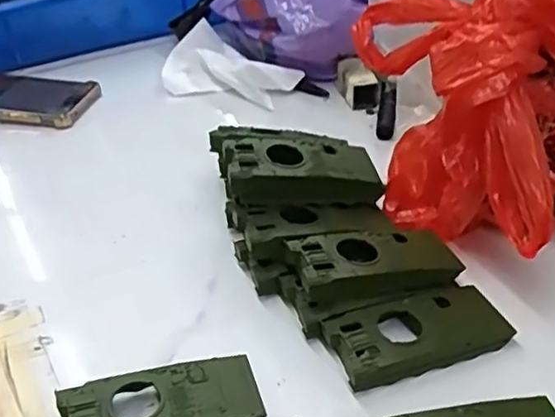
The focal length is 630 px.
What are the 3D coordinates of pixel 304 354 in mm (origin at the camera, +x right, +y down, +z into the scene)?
(16, 88, 373)

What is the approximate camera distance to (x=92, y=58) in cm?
76.6

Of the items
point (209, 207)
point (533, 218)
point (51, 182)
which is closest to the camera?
point (533, 218)

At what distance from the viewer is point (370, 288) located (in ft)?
1.233

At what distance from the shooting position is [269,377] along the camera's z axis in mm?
352

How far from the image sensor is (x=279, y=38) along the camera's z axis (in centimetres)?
64.0

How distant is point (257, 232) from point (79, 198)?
0.613ft

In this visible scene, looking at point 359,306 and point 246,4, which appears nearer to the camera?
point 359,306

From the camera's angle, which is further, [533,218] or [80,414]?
[533,218]

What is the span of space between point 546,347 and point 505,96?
14.7 cm

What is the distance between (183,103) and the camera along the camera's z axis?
0.657 metres

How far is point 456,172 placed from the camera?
0.397 meters

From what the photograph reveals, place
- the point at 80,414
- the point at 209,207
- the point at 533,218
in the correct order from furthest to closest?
the point at 209,207 > the point at 533,218 > the point at 80,414

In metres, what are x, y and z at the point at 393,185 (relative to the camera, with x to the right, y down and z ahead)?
(0.082, -0.016, 0.453)

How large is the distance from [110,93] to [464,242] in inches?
16.33

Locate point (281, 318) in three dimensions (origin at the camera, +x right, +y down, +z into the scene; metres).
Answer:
(0.003, 0.071, 0.401)

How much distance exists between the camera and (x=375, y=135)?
58.8cm

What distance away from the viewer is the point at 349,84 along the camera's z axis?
2.027 feet

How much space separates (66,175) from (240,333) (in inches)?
10.00

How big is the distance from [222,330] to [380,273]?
103 millimetres

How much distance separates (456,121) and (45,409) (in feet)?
0.964

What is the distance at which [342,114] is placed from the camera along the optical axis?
0.626m
